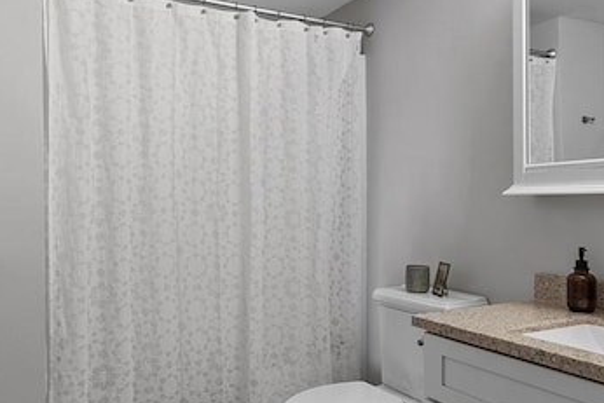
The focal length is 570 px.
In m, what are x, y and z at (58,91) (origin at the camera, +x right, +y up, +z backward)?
(-0.93, 0.42, -2.19)

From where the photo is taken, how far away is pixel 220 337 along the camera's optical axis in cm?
250

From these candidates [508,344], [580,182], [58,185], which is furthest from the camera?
[58,185]

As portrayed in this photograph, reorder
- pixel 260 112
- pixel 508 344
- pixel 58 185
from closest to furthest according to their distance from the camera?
pixel 508 344 < pixel 58 185 < pixel 260 112

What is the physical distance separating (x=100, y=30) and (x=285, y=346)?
1.59 meters

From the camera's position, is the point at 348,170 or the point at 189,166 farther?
the point at 348,170

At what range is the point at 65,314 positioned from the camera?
2.19 metres

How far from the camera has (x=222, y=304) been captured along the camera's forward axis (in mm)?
2511

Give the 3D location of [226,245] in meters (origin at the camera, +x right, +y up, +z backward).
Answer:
(-0.34, -0.19, -2.52)

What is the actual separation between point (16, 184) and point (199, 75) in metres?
0.86

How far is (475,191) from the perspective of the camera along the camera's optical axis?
2326 mm

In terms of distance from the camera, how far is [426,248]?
2592mm

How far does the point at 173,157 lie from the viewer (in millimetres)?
2407

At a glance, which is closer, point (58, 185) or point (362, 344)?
point (58, 185)

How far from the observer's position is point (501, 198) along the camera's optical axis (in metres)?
2.21

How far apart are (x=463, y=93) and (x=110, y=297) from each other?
1.66 metres

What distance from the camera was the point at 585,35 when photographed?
1.86 meters

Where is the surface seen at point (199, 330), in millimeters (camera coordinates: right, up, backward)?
(-440, -556, -2467)

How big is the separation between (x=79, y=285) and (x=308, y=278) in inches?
40.6

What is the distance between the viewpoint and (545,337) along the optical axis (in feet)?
5.24

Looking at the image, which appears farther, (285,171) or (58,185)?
(285,171)

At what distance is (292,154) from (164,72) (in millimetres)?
690

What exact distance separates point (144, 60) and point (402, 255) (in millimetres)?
1468
